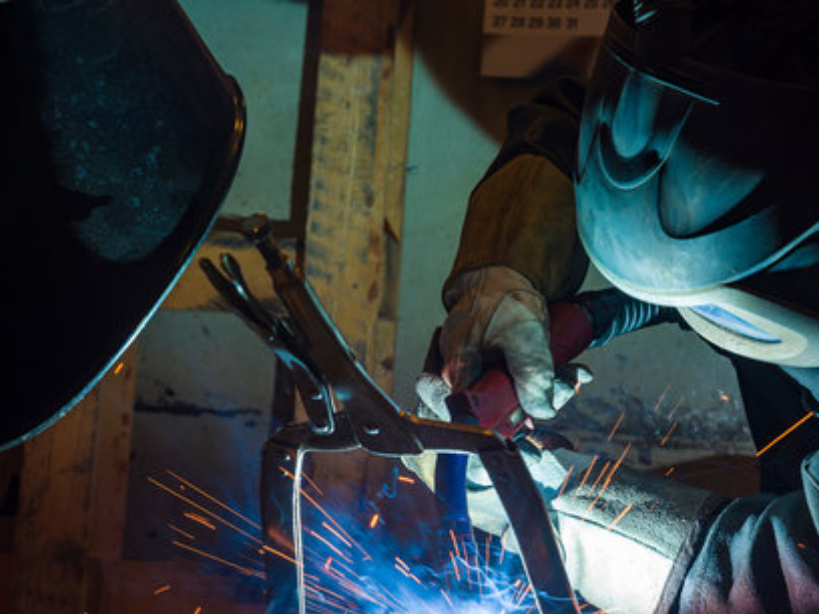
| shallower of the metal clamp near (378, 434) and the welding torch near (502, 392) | The metal clamp. |
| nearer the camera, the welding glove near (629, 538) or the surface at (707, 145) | The surface at (707, 145). |
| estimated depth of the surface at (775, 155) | 47.7 cm. |
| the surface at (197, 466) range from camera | 81.3 cm. |
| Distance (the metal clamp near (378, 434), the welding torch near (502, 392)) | 15.5 cm. |
